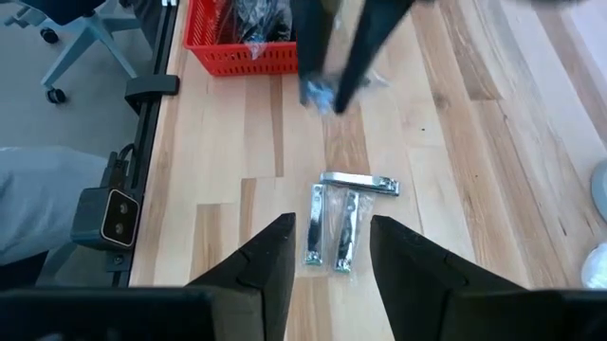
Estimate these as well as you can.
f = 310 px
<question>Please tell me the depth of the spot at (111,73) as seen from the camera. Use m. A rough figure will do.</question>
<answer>1.45 m</answer>
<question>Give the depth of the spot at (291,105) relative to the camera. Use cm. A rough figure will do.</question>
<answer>36 cm</answer>
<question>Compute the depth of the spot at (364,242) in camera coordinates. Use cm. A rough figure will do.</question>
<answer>29 cm</answer>
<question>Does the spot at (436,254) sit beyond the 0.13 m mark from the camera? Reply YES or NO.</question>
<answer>NO</answer>
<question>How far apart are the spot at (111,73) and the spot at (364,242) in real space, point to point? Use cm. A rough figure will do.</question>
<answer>161 cm</answer>
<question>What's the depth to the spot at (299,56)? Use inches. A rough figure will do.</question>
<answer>6 in</answer>
